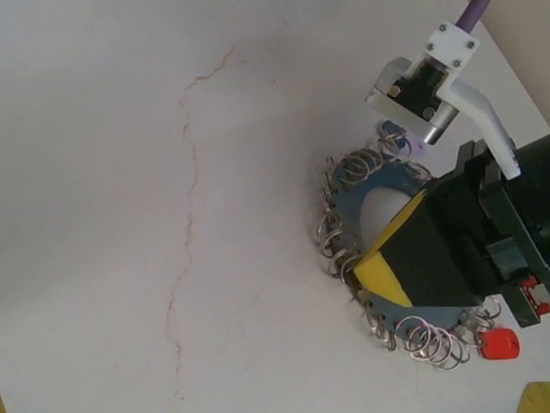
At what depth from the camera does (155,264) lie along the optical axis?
23.7 centimetres

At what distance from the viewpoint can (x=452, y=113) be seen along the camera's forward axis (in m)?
0.24

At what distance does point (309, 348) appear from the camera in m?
0.27

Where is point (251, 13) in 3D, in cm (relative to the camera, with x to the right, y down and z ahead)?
(-1.7, -13.4, 35.8)

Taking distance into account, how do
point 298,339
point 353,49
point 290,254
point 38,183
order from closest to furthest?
point 38,183, point 298,339, point 290,254, point 353,49

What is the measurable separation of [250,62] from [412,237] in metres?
0.16

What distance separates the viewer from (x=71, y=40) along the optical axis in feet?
0.85

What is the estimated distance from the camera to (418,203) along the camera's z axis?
265mm

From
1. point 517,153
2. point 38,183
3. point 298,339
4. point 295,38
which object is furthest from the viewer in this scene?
point 295,38

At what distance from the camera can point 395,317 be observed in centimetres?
31.2

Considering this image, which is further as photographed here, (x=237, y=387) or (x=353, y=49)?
(x=353, y=49)

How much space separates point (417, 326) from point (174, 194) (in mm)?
175

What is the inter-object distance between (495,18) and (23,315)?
62.8cm

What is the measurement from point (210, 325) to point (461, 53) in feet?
0.55

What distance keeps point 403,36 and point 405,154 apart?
0.463ft

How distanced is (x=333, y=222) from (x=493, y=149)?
11.1cm

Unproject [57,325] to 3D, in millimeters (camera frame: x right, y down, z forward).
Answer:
(-88, 48, 200)

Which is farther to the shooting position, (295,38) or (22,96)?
(295,38)

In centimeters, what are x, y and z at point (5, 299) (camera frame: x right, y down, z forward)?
(-10.5, 3.6, 19.2)

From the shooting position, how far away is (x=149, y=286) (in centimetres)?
23.0

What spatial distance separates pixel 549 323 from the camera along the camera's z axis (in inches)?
16.86

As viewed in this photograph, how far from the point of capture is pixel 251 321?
25.5cm
